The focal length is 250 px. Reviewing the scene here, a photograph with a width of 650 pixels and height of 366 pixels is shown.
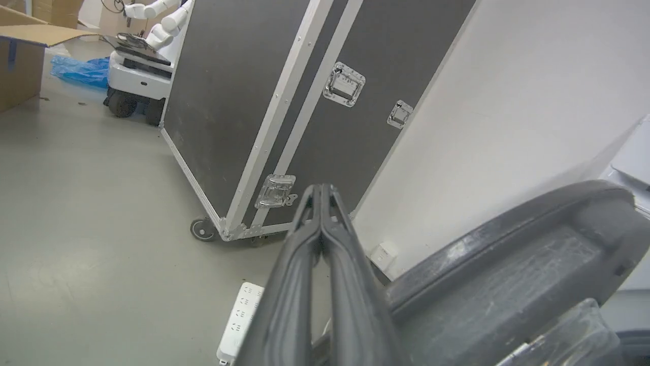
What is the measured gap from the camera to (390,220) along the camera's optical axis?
1.236 meters

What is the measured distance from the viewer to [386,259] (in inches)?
47.16

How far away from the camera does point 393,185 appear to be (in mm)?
1237

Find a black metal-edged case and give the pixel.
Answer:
(228, 101)

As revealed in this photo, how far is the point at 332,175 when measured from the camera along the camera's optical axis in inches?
38.88

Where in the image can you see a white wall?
(508, 101)

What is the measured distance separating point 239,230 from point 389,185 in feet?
2.516

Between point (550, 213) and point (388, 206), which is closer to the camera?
point (550, 213)

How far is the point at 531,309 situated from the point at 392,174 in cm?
115.5

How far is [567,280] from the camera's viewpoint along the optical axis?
12.2cm

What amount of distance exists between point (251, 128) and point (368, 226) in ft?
2.767

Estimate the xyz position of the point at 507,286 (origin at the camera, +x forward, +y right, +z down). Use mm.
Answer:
(122, 93, 55)

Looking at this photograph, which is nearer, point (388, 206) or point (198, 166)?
point (198, 166)

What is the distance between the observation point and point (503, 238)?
0.123 meters

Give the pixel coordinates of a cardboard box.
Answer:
(18, 71)

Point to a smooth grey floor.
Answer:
(76,213)

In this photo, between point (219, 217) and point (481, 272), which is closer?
point (481, 272)

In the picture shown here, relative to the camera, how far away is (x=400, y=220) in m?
1.200

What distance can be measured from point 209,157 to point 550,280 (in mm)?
971

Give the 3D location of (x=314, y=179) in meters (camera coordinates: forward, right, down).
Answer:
(0.903, -0.035, 0.008)

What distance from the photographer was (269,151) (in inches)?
28.35
